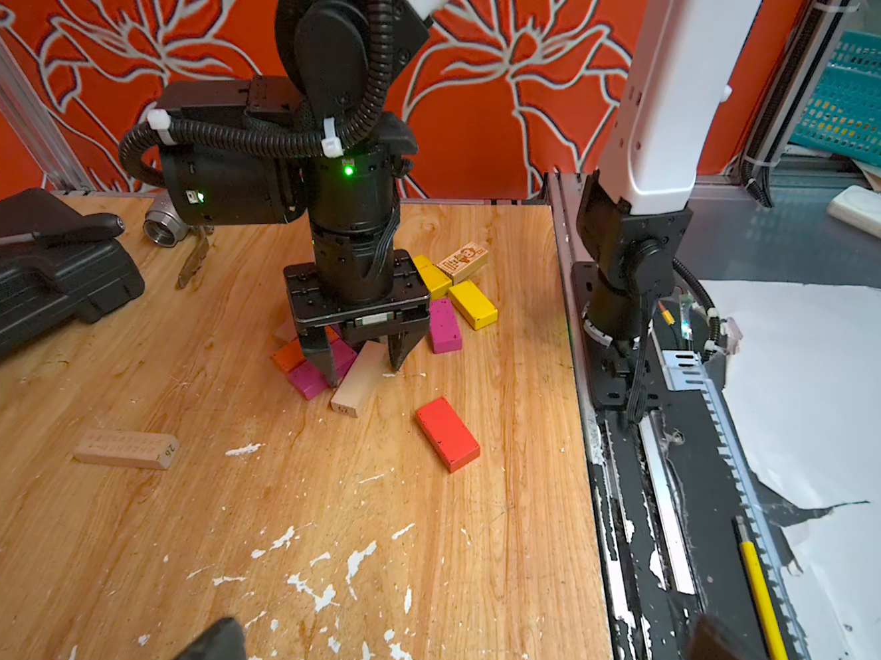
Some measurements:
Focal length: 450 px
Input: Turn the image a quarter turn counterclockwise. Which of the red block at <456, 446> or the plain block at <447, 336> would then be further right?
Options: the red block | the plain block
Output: the red block
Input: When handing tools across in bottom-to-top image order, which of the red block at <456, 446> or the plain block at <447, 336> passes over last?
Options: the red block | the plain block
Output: the plain block
